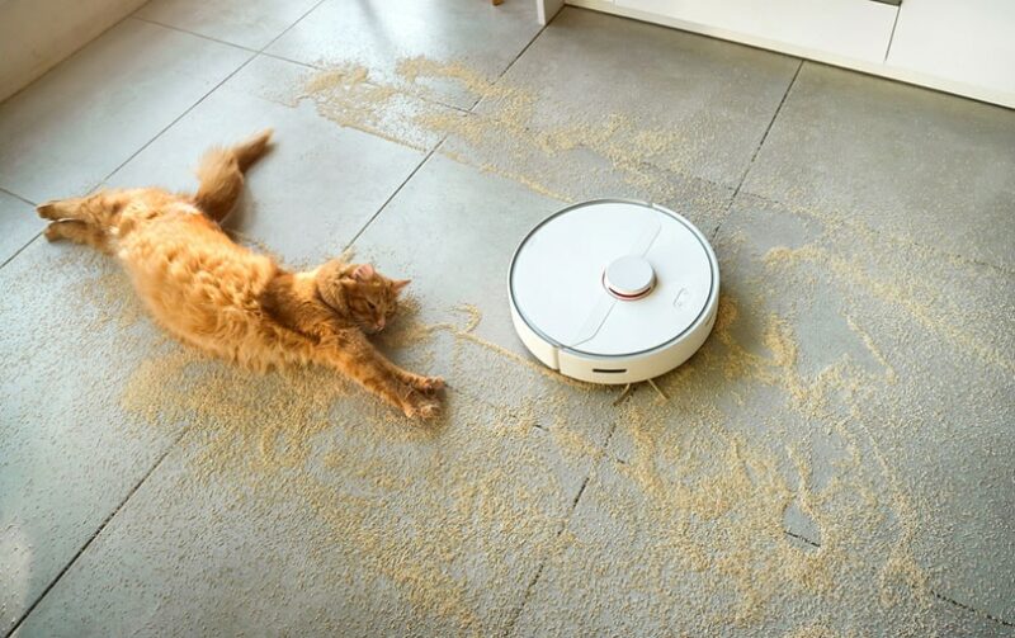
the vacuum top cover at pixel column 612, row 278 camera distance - 1.53 m
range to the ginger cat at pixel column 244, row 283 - 1.57 m
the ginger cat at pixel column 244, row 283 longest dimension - 0.75 m
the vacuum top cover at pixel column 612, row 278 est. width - 0.35 m
